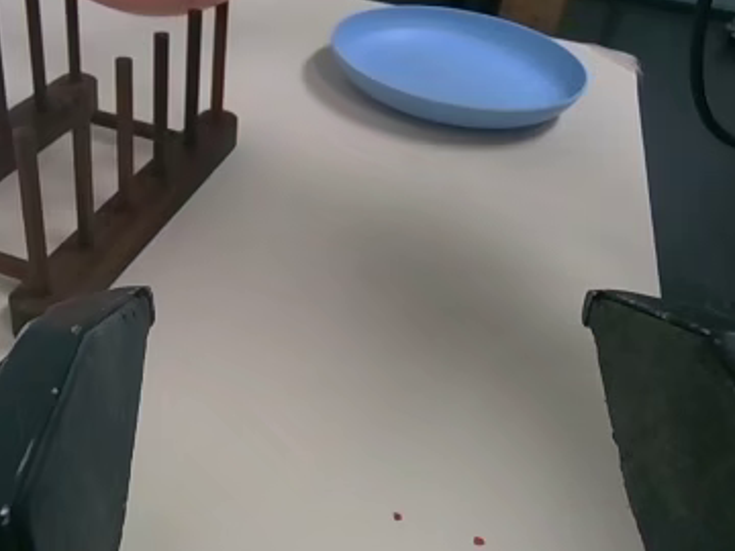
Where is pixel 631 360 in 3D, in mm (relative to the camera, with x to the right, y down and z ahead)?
(31, 10, 97)

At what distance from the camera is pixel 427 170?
0.488m

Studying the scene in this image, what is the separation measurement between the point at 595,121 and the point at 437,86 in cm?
11.4

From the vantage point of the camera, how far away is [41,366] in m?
0.070

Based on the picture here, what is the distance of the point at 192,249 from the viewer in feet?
1.281

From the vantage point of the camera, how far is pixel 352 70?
54.3 centimetres

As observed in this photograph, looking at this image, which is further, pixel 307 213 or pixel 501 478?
pixel 307 213

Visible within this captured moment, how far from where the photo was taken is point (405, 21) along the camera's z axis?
2.123 ft

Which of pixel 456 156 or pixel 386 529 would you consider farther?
pixel 456 156

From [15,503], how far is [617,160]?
52.6 centimetres

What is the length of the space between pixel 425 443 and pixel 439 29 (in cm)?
43.3

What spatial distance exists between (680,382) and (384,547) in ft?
0.692

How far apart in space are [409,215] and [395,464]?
17.4cm

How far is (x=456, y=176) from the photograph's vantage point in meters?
0.489

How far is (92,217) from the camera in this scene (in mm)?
347

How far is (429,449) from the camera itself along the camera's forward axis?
0.314 m

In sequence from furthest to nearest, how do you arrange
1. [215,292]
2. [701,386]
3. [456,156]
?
[456,156], [215,292], [701,386]

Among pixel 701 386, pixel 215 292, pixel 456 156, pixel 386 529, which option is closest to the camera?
pixel 701 386

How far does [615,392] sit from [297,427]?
0.732 feet

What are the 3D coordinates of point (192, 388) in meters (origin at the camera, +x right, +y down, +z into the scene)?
(-0.069, 0.045, 0.318)

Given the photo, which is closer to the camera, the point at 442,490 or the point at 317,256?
the point at 442,490

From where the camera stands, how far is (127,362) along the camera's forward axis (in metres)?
0.090

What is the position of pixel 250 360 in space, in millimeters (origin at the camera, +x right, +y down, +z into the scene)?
(-49, 35, 336)
